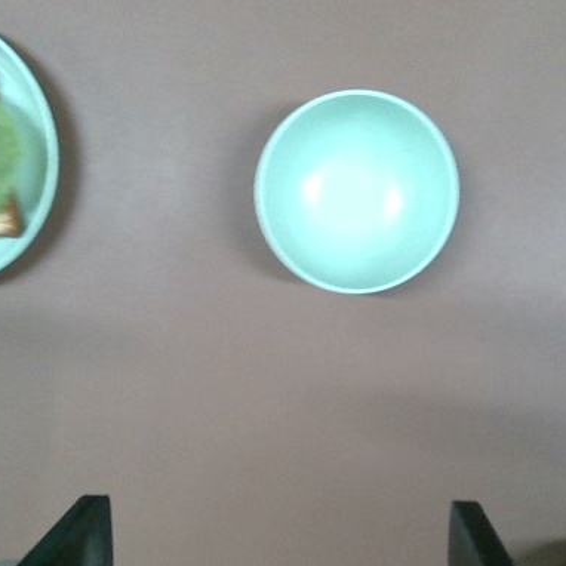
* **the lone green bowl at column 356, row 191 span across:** 13.9 cm
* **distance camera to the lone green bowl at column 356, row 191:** 42.8 cm
